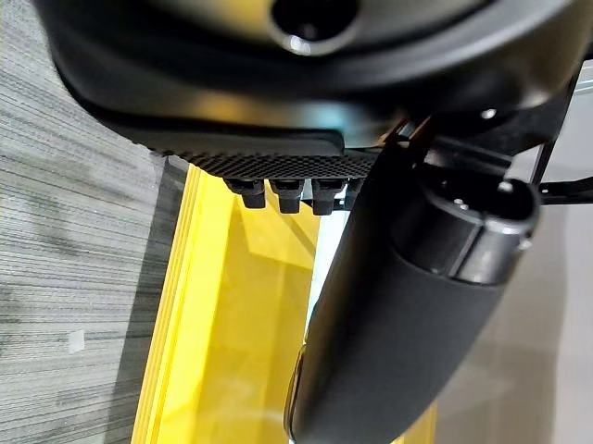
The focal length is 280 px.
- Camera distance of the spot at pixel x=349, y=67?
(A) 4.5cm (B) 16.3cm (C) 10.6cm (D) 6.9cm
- (A) 4.5cm
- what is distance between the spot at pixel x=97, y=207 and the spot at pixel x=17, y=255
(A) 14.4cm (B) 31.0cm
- (A) 14.4cm
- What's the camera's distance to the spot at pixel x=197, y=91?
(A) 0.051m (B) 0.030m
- (A) 0.051m
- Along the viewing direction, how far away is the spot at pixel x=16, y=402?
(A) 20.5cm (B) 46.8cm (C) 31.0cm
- (B) 46.8cm
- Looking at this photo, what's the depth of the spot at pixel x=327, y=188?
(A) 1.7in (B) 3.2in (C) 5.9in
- (C) 5.9in
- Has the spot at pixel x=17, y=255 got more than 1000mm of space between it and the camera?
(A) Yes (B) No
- (B) No
